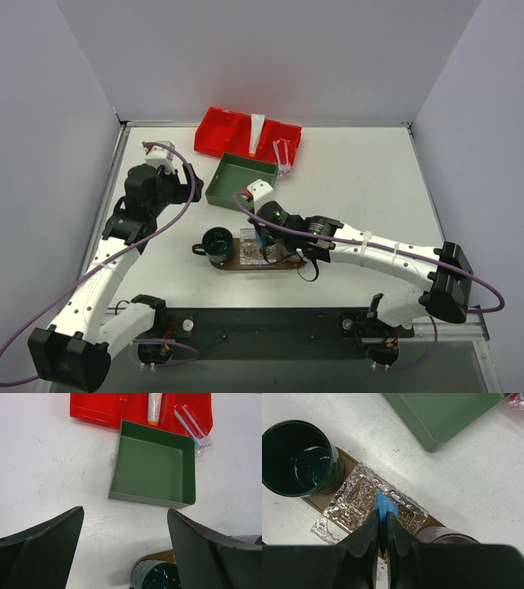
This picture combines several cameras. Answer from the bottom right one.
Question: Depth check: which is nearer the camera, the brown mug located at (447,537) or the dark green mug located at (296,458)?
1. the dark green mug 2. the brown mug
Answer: 2.

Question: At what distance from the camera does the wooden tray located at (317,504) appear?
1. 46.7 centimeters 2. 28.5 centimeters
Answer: 2.

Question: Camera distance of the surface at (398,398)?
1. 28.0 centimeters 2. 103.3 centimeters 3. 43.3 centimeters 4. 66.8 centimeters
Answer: 1.

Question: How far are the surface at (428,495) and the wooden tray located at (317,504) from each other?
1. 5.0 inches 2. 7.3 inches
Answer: 2.

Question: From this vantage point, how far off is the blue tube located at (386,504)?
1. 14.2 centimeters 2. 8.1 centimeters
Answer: 1.

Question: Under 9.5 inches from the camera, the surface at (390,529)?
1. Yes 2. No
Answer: 1.

